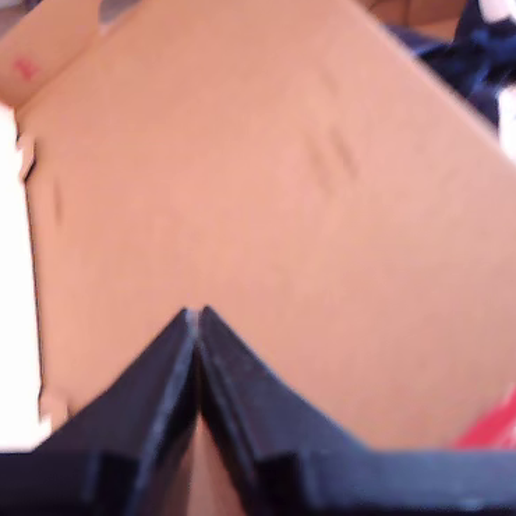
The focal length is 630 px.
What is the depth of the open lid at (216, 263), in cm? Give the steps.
True size ~ 19.9 cm
Endpoints: (52, 420), (423, 68)
Apparent size = sqrt((423 - 52)**2 + (420 - 68)**2) = 511 px
Distance = focal length * true size / apparent size = 630 * 19.9 / 511 = 24.5 cm
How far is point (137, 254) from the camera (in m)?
0.280
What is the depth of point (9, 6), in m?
0.588
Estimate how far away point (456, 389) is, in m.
0.171
